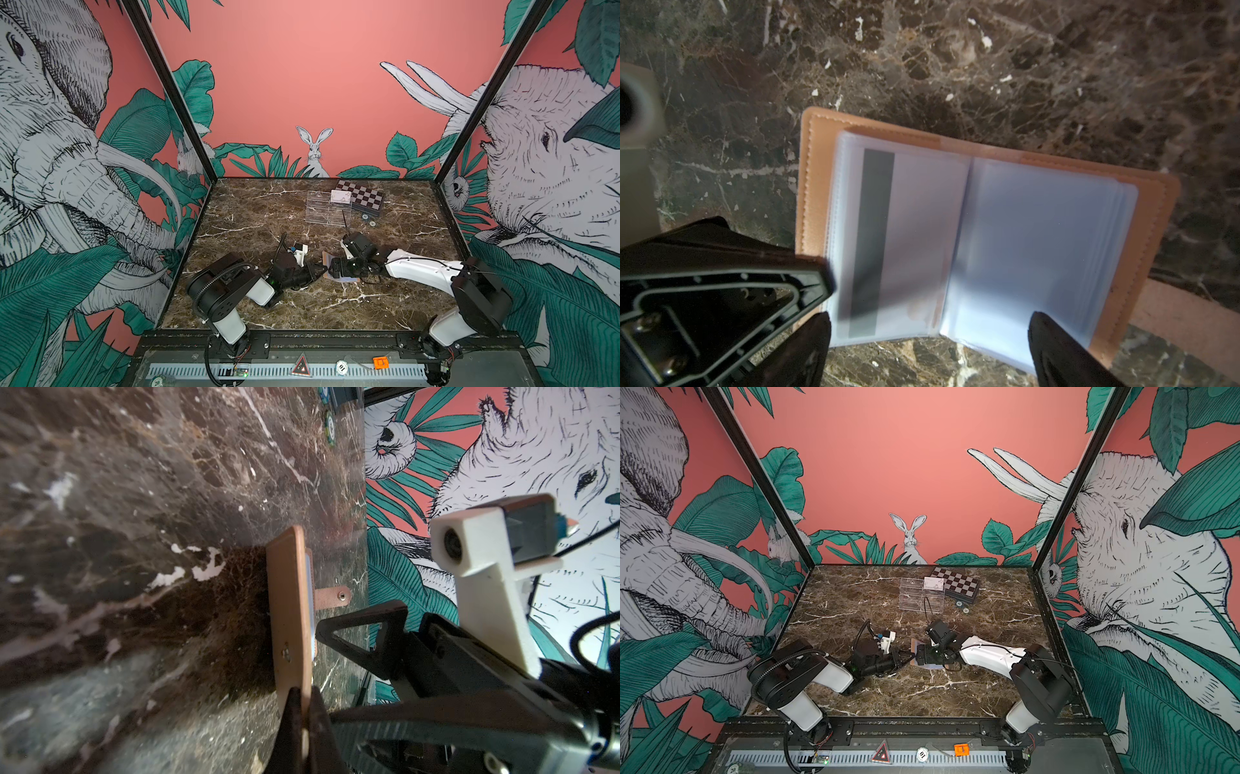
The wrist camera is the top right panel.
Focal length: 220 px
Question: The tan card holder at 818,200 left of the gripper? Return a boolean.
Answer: True

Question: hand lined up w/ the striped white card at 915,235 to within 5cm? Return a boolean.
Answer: True

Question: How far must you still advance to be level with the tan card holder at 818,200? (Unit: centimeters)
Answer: 2.9cm

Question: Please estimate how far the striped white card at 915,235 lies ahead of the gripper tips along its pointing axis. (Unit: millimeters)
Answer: 22mm

